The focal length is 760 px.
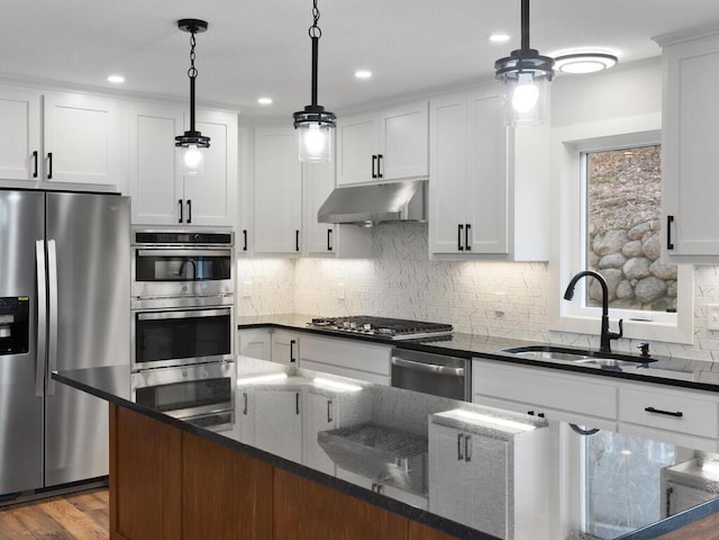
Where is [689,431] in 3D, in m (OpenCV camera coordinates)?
(1.47, 0.72, 3.40)

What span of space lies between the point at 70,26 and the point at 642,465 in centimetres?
315

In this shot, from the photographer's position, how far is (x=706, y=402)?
3.34 meters

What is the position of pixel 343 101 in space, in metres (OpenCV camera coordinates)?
(-0.12, -1.19, 5.37)

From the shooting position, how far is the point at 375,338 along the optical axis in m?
4.92

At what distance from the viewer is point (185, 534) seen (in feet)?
8.98

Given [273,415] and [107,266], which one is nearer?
[273,415]

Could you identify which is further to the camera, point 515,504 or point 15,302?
point 15,302

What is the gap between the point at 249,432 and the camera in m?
2.21

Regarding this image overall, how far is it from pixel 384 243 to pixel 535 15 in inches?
107

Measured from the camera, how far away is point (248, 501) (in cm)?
239

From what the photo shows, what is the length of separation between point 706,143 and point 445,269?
217 centimetres

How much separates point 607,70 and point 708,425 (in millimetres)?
2077

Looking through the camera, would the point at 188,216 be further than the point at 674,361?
Yes

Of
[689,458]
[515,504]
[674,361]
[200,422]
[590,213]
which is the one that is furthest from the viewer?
[590,213]

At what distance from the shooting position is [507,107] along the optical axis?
2.03m

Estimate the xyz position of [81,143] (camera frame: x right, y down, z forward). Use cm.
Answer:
(-177, -81, 485)

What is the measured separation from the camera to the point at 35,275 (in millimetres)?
4570

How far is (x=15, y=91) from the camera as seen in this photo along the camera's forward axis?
4.62 m

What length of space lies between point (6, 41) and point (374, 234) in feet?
9.71

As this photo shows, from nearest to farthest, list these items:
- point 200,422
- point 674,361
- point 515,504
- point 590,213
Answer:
point 515,504, point 200,422, point 674,361, point 590,213

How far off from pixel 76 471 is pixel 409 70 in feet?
10.5

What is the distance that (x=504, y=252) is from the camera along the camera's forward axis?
4.55 meters
